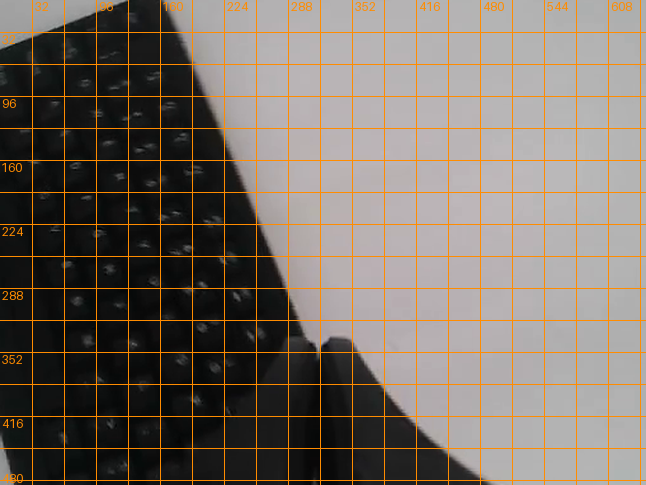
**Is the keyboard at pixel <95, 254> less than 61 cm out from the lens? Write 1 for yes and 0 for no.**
1

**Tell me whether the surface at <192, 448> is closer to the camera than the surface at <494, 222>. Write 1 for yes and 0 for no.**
1

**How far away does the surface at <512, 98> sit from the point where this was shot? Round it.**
33 cm

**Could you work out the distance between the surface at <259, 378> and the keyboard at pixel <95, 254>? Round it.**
10 cm

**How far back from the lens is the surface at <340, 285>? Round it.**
30 cm

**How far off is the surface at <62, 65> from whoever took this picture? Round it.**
33 cm

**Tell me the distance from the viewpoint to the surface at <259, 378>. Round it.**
27 cm

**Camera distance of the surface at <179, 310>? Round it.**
29 cm

